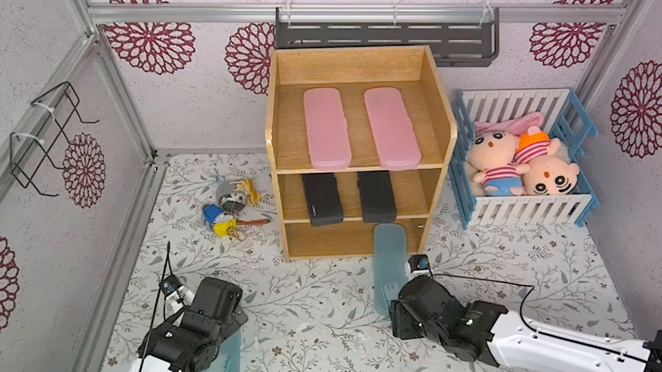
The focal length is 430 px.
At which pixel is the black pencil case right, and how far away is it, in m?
(379, 183), 0.925 m
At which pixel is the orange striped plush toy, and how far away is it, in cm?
(545, 170), 101.0 cm
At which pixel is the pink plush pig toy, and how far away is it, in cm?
(492, 148), 103.5 cm
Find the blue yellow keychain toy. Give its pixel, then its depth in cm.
(224, 224), 102.8 cm
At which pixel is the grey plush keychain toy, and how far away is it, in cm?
(231, 201), 105.5 cm
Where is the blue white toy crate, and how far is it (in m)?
(568, 120), 1.154 m
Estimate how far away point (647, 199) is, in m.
0.922
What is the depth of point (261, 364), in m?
0.861
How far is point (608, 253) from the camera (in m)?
1.063
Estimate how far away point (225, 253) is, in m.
1.029
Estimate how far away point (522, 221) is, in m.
1.072
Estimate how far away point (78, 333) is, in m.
0.954
